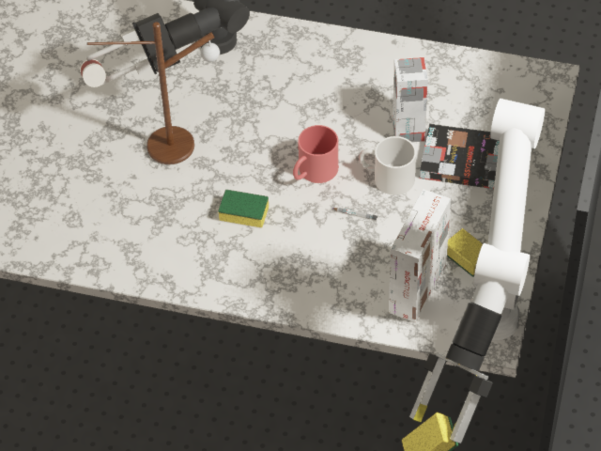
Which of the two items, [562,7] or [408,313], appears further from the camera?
[562,7]

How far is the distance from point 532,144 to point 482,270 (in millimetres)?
261

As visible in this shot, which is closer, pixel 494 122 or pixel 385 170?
pixel 494 122

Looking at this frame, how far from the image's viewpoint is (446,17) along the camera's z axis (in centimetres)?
536.1

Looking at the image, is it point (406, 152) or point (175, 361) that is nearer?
point (406, 152)

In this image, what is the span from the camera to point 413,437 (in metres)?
3.15

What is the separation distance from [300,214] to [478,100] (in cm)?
50.4

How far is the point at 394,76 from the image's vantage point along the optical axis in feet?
12.78

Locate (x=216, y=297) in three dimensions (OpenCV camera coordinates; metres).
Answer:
(-0.172, 0.147, 3.762)

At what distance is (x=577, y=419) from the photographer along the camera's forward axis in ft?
14.85

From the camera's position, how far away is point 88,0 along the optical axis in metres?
4.28

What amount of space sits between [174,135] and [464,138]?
24.76 inches

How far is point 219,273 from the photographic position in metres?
3.80

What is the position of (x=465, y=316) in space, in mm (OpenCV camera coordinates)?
(280, 154, 3125)

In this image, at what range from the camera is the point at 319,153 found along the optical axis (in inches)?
156.77

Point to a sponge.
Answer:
[431,435]

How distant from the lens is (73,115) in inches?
160.23

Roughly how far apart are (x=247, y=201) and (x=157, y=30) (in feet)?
1.37
